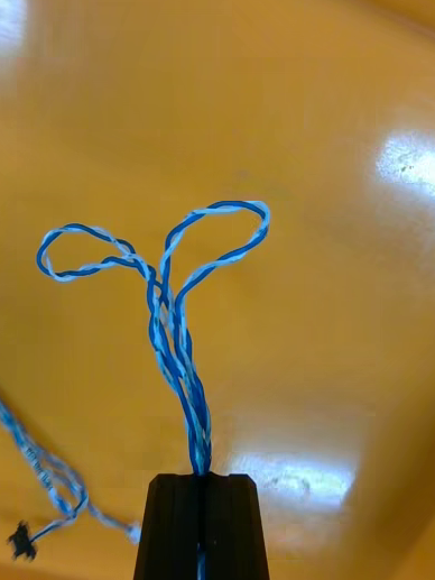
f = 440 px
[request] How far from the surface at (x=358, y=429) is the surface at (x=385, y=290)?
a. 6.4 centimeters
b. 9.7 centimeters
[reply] a. 6.4 centimeters
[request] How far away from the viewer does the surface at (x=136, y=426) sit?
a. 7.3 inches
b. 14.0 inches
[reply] a. 7.3 inches
